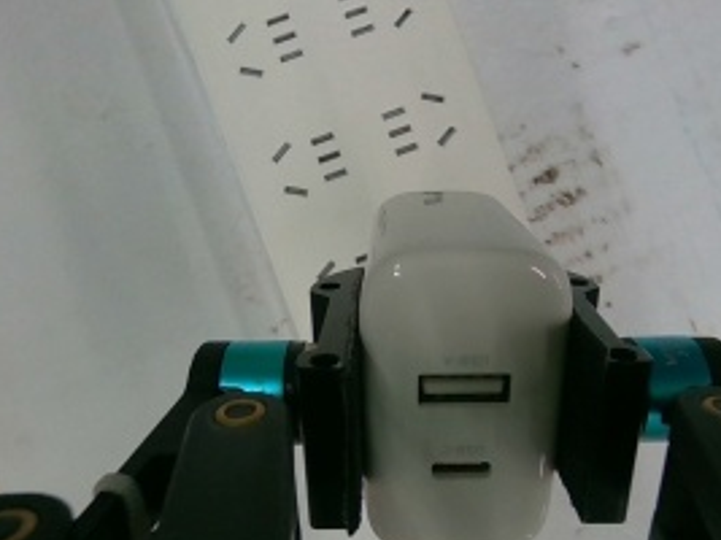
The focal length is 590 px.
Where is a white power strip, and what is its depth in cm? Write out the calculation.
Position in the image: (360, 117)
Opposite edges: (237, 167), (475, 77)
Size in pixels = sqrt((475 - 237)^2 + (167 - 77)^2) = 254 px
True size ≈ 8.4 cm
Distance from the camera = focal length * true size / size in pixels = 590 * 8.4 / 254 = 19.5 cm
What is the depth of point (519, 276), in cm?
8.9
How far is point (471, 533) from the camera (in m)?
0.101
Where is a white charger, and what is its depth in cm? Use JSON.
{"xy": [468, 387], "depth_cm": 9.3}
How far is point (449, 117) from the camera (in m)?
0.196
